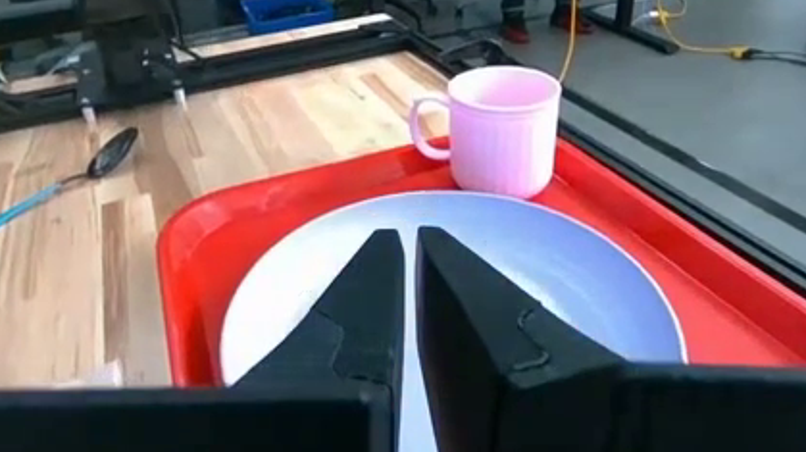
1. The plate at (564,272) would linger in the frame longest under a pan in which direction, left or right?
right
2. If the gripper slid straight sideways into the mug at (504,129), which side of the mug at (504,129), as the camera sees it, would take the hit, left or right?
left
